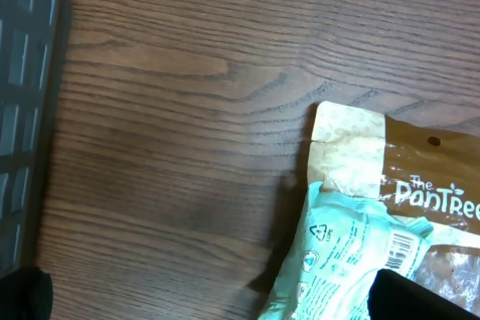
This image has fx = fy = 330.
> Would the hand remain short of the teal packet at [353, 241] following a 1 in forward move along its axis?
Yes
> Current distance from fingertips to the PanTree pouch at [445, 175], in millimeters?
The gap is 179 mm.
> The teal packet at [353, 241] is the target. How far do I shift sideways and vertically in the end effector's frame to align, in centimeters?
Move 8.3 cm right and 4.2 cm down.
